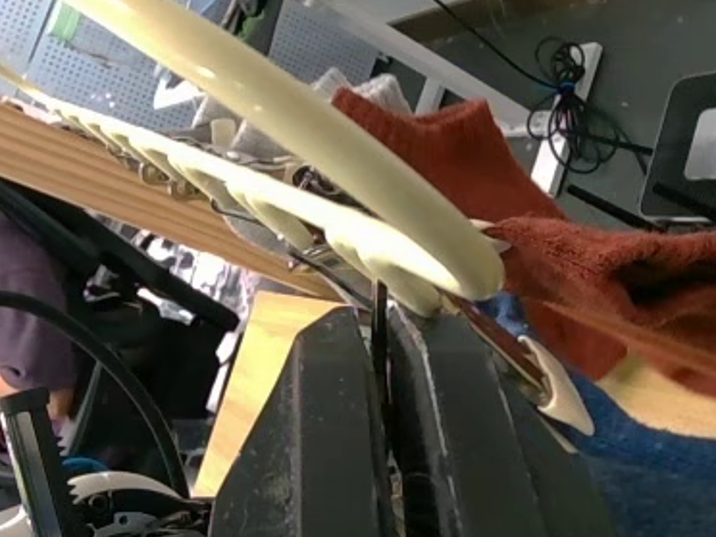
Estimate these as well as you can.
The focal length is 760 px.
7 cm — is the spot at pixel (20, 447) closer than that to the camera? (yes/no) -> No.
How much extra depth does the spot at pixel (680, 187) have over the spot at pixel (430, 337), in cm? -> Approximately 104.5 cm.
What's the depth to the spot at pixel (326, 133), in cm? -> The depth is 7.3 cm.
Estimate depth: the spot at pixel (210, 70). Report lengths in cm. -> It's about 6.9 cm away.
